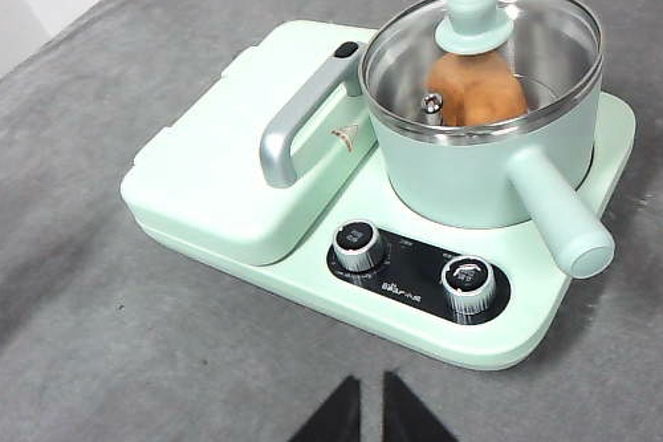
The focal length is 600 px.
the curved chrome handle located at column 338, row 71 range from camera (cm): 44.8
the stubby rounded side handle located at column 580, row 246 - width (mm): 27
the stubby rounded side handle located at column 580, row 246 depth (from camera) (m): 0.312
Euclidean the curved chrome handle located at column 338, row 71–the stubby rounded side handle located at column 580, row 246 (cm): 23.2
